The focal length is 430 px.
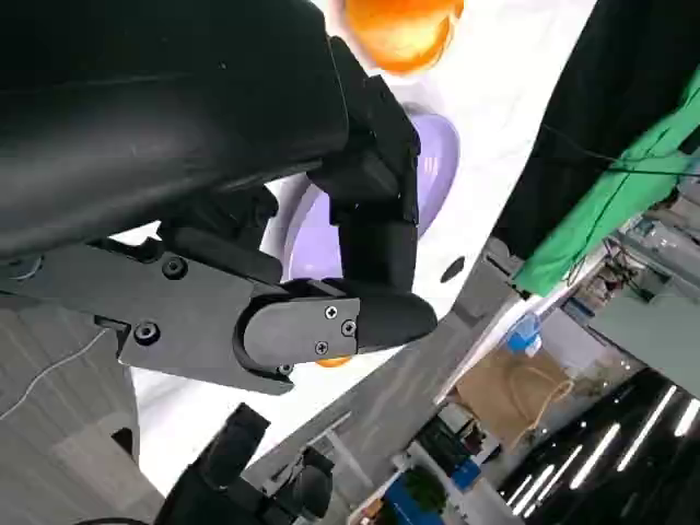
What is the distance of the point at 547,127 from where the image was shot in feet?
2.355

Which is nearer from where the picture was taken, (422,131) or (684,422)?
(422,131)

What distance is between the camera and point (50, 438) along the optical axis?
132.4 centimetres

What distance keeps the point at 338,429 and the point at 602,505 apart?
2669 millimetres

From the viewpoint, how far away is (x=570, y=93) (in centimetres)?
66.3

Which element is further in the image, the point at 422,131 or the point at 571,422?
the point at 571,422

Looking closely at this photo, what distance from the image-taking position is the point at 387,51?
9.88 inches

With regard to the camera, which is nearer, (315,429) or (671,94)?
(671,94)

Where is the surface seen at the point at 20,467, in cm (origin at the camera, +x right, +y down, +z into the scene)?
(-103.6, 63.1, 131.5)

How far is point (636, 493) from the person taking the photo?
3.682 m

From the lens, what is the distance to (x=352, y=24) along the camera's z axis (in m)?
0.239

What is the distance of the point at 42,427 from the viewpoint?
126.7 cm

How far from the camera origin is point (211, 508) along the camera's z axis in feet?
0.885

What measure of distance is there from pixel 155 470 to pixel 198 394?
121 mm

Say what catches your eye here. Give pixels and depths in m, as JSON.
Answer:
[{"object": "orange bread roll", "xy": [399, 26], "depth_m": 0.233}, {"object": "lavender plate", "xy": [432, 164], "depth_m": 0.398}]

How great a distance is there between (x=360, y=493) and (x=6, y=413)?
353.9 cm

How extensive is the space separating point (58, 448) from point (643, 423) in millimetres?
4566

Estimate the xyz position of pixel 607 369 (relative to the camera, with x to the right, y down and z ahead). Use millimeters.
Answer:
(2767, 1159, 4695)
